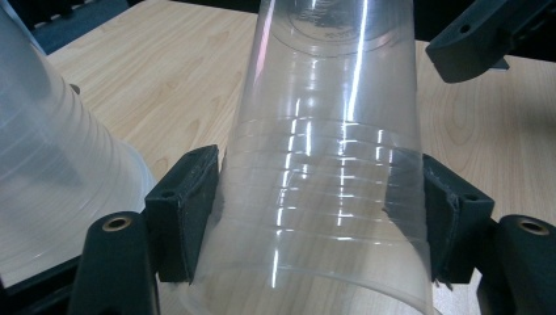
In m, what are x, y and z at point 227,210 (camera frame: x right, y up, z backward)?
(-0.015, -0.015, -0.084)

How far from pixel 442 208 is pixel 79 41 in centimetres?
46.9

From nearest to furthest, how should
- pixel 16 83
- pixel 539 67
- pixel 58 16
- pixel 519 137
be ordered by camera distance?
pixel 16 83, pixel 519 137, pixel 539 67, pixel 58 16

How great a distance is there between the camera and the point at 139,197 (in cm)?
10.8

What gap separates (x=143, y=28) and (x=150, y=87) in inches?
5.89

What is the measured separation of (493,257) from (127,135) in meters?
0.274

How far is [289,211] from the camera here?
0.255ft

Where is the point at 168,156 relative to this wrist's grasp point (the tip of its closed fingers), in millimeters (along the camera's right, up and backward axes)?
(-103, 8, -128)

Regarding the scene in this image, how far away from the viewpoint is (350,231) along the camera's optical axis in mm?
77

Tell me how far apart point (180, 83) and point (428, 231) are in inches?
11.46

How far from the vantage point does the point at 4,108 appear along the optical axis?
0.063 m

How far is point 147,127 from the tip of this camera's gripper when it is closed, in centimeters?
20.5

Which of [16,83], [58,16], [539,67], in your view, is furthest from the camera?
[58,16]

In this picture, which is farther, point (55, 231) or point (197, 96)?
point (197, 96)

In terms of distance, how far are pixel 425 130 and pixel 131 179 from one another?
235 millimetres

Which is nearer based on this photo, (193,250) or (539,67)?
(193,250)

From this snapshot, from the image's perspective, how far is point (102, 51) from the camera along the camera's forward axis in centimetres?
36.2

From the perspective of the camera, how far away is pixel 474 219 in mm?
70

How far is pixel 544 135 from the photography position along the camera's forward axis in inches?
9.46

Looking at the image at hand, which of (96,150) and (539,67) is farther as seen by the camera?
(539,67)

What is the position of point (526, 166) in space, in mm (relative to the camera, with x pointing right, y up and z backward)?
(194, -6, -221)

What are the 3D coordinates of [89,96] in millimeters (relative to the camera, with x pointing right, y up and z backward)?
(-201, 65, -301)

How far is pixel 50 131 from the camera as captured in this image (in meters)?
0.074

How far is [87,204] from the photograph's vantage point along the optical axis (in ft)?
0.287

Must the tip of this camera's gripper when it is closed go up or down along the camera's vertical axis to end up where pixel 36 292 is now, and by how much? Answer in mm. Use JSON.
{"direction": "down", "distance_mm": 20}

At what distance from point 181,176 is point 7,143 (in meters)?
0.039

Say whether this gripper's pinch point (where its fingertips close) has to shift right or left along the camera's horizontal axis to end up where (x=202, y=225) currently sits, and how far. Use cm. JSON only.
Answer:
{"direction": "left", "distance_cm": 3.2}
